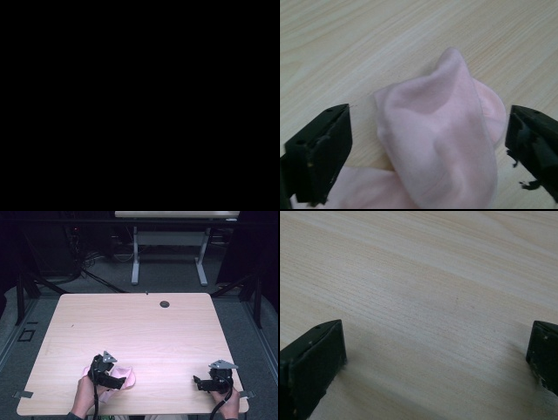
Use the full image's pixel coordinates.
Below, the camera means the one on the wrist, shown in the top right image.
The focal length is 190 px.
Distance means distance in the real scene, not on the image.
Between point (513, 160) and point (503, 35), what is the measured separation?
0.12 m

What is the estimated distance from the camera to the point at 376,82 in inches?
6.21

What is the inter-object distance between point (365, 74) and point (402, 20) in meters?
0.07

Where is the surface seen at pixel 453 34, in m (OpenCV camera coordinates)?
(0.032, -0.066, 0.179)

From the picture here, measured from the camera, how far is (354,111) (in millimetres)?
149

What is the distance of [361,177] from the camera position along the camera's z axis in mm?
135

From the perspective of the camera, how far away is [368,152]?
0.14 metres

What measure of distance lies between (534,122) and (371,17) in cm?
16.2

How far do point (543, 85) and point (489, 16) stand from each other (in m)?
0.08

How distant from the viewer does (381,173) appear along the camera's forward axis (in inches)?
5.38

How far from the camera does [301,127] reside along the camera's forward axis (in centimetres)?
14.2

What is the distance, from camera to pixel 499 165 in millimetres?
145

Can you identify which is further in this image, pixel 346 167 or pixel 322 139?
pixel 346 167

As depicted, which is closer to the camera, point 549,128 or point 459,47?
point 549,128

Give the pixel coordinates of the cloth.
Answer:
[436,139]

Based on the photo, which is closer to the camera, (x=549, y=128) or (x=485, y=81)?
(x=549, y=128)

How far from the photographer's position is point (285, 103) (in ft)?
0.48

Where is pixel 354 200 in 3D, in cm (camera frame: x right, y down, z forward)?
(-4.5, 6.7, 13.0)
